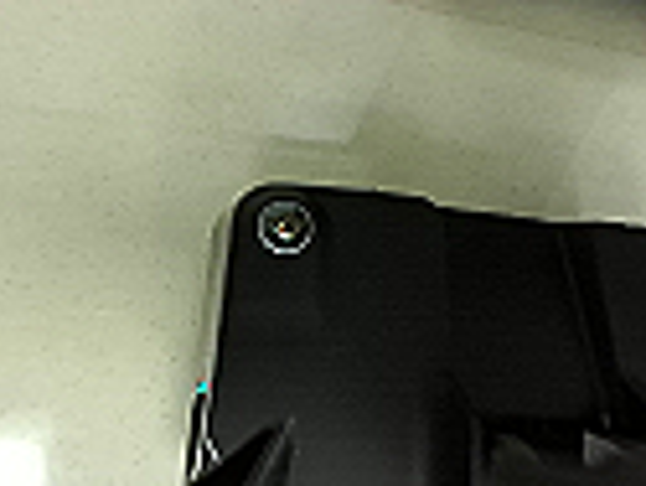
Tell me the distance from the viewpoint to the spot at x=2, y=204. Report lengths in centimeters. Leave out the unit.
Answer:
72.8
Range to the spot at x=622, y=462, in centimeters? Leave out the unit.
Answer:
29.3
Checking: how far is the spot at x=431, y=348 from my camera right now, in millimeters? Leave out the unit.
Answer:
450
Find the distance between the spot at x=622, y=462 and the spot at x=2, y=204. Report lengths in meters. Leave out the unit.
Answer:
0.819
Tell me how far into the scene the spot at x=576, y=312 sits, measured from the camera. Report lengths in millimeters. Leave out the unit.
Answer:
528
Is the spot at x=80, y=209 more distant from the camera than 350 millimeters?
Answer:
Yes
